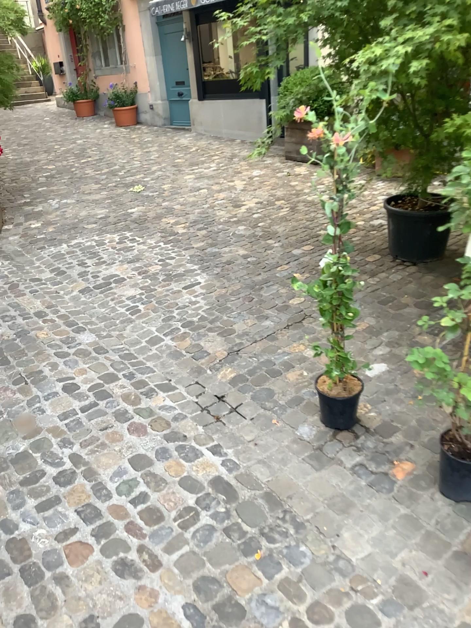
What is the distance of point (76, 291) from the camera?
149 inches

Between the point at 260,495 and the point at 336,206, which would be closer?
the point at 336,206

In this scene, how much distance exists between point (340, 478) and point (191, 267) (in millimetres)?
2364

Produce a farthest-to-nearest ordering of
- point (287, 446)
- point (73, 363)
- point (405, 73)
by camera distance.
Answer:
point (73, 363), point (405, 73), point (287, 446)

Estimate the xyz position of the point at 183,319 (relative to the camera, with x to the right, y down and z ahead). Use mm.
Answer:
(-322, 75, 3318)

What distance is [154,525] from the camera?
73.0 inches

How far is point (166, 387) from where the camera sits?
104 inches

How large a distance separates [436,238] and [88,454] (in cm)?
294

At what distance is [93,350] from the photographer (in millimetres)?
3000

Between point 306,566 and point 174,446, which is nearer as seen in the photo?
point 306,566

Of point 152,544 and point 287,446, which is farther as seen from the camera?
point 287,446

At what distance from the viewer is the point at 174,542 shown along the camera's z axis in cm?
178

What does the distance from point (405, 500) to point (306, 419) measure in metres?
0.58

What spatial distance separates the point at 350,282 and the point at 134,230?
3.25 metres

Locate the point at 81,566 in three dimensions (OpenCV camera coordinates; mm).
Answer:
(-506, 856, 1715)

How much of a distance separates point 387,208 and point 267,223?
1.35 m

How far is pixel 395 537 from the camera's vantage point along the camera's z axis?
1.80 metres

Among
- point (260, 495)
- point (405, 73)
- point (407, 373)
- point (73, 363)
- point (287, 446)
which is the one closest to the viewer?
point (260, 495)

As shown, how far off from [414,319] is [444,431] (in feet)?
4.28

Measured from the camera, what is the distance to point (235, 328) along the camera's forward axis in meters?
3.16

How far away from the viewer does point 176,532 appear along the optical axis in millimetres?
1821

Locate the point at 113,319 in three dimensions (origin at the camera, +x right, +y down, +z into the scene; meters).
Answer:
(-0.79, 0.08, 3.37)

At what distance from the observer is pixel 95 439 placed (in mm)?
2287
